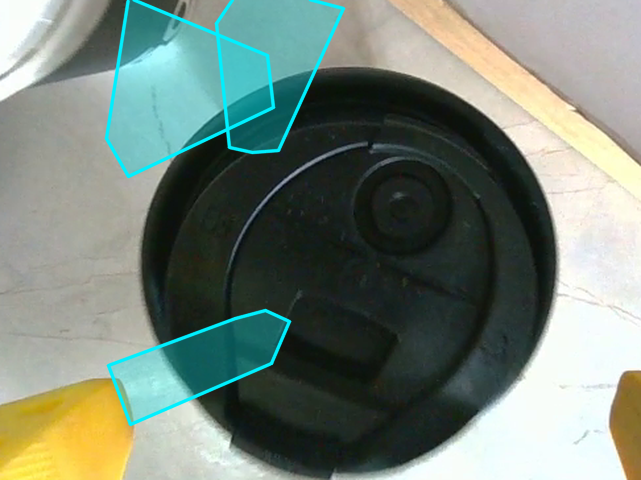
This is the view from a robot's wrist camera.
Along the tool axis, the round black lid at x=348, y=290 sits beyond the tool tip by 1.3cm.
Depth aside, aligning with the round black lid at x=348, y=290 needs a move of 0.4cm left and 1.6cm up.
